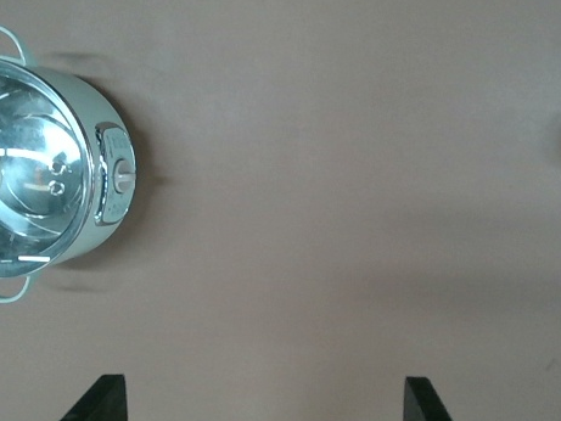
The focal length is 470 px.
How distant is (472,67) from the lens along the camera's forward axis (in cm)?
59.4

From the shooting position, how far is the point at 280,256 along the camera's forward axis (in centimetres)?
64.5

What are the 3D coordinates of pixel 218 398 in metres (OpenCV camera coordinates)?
(-0.090, 0.274, 0.680)

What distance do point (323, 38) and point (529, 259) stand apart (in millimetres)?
400

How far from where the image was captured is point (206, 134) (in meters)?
0.63

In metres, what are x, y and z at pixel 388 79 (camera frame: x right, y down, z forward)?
(0.139, -0.167, 0.604)

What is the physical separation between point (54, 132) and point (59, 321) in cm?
28.1

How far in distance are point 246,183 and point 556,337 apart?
47.5 centimetres

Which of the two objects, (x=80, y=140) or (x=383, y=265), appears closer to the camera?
(x=80, y=140)

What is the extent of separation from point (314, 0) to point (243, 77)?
13.0 centimetres

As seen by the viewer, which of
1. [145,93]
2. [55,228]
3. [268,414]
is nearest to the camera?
[55,228]

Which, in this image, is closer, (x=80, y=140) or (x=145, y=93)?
(x=80, y=140)

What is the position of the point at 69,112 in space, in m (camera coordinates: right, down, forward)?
(-0.221, -0.103, 0.503)

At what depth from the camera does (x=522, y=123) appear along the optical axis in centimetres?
59.7

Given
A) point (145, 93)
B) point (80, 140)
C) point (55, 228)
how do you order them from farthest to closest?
point (145, 93) → point (55, 228) → point (80, 140)

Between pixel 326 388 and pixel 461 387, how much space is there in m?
0.19

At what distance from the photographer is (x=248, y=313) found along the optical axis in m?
0.66

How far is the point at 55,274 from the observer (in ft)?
2.22

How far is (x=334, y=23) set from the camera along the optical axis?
60.0cm

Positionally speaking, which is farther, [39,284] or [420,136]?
[39,284]

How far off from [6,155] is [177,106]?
8.44 inches

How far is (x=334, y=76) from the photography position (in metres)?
0.61

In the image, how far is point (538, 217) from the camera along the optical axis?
2.002 feet
